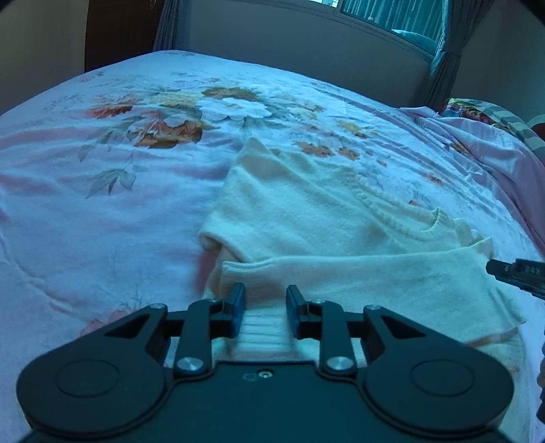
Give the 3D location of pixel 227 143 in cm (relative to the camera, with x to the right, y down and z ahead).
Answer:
(-4.9, -11.1, 30.8)

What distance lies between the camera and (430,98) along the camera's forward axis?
1291 millimetres

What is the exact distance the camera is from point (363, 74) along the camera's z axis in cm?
139.5

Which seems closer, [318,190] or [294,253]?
[294,253]

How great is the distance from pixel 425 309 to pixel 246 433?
0.666ft

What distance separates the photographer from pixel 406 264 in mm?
215

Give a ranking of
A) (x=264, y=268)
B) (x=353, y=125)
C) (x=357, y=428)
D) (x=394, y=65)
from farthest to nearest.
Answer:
(x=394, y=65)
(x=353, y=125)
(x=264, y=268)
(x=357, y=428)

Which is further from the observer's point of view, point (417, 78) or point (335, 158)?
point (417, 78)

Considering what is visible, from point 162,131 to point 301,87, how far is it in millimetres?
558

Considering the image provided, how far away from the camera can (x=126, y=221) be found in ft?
0.62

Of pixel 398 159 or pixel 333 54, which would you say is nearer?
pixel 398 159

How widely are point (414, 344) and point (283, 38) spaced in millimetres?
1826

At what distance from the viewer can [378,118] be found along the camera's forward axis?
2.084ft

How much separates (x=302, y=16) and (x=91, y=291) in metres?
1.85

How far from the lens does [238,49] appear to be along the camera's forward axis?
1.41 metres

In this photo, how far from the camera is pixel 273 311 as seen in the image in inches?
6.02

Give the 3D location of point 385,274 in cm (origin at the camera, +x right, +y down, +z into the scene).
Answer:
(10.1, 3.7, 19.6)

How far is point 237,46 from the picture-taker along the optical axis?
1392 millimetres

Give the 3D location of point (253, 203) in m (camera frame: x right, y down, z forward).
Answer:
(-0.011, -0.024, 0.222)

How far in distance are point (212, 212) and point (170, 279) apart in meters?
0.06

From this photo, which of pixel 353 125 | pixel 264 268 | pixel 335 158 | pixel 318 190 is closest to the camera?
pixel 264 268

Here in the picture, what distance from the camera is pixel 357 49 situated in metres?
1.30
